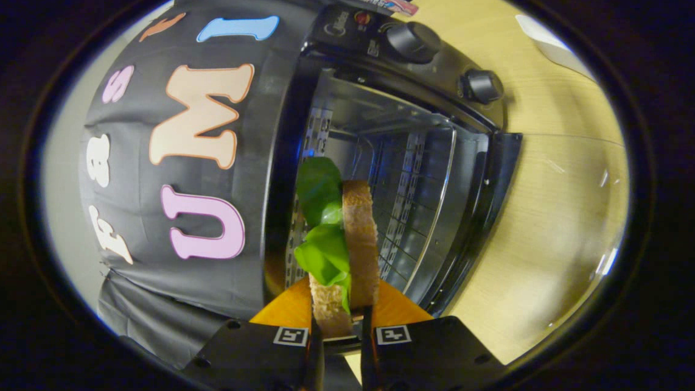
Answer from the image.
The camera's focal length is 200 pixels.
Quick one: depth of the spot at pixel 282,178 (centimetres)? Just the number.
8.8
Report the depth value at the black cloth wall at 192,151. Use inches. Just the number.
17.0
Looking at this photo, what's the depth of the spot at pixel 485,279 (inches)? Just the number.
5.7
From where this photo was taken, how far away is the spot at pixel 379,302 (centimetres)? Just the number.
9.3
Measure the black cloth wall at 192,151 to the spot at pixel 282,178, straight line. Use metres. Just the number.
0.556
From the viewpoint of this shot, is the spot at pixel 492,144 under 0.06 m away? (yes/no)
no
